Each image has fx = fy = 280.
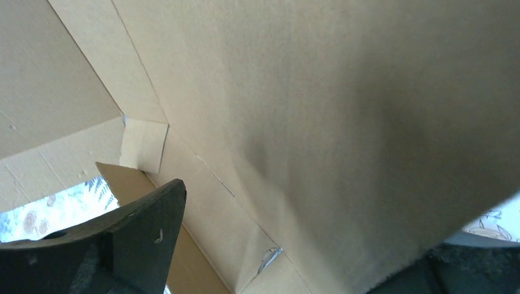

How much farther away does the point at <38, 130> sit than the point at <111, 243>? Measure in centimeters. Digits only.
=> 20.2
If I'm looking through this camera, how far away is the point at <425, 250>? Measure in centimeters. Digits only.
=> 6.6
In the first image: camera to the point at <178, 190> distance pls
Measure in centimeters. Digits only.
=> 13.7
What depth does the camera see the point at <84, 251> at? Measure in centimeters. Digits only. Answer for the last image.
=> 6.5
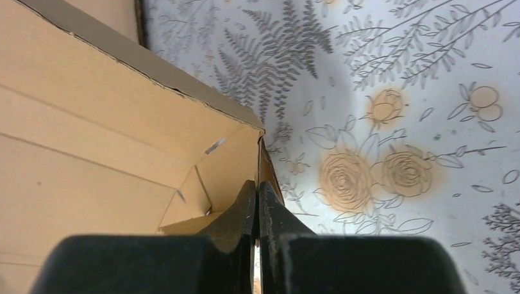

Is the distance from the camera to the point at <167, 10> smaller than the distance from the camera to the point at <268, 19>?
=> No
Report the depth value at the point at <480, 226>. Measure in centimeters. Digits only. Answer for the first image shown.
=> 17.4
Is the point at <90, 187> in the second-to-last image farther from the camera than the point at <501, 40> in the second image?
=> Yes
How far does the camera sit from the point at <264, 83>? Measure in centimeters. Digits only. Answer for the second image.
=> 22.9
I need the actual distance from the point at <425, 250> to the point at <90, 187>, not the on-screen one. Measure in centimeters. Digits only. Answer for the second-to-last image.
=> 39.8
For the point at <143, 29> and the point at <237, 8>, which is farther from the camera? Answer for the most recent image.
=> point at <143, 29>
